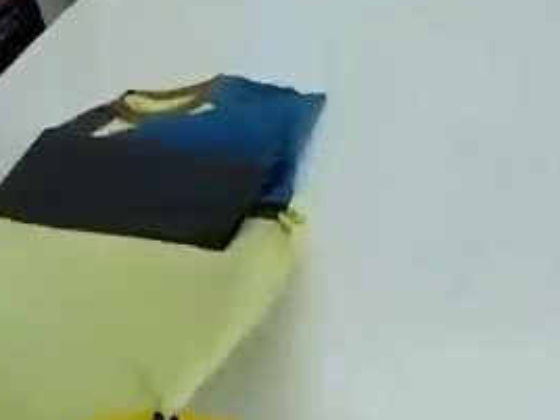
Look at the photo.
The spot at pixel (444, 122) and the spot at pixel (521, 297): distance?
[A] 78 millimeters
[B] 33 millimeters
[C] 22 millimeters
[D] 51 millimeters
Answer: [A] 78 millimeters
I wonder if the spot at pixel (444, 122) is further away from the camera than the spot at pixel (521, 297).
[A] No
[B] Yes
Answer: [B] Yes
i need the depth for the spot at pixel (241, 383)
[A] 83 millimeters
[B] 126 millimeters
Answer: [B] 126 millimeters
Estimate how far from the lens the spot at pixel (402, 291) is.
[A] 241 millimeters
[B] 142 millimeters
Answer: [B] 142 millimeters
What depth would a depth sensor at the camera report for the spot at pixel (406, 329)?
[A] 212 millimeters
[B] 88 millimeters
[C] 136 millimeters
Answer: [C] 136 millimeters
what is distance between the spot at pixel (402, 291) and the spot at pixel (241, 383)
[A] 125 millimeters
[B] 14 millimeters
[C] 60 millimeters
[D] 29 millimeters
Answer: [C] 60 millimeters
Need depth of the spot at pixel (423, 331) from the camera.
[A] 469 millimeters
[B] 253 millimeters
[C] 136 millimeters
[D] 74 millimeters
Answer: [C] 136 millimeters
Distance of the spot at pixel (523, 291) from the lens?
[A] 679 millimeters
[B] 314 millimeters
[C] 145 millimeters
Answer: [C] 145 millimeters
